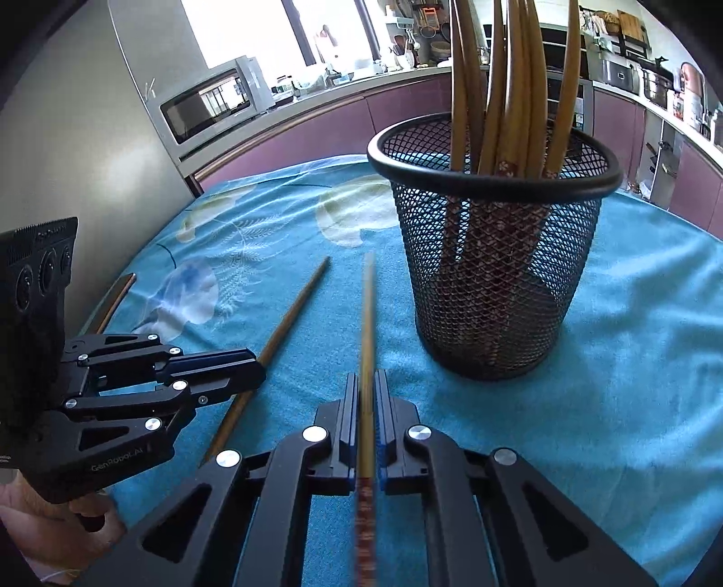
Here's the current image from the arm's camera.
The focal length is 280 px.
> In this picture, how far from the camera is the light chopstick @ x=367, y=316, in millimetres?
158
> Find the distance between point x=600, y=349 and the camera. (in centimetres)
10
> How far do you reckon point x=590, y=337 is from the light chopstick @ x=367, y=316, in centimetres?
13
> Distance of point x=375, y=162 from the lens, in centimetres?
7
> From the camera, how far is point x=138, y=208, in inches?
16
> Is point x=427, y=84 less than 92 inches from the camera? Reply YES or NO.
YES.
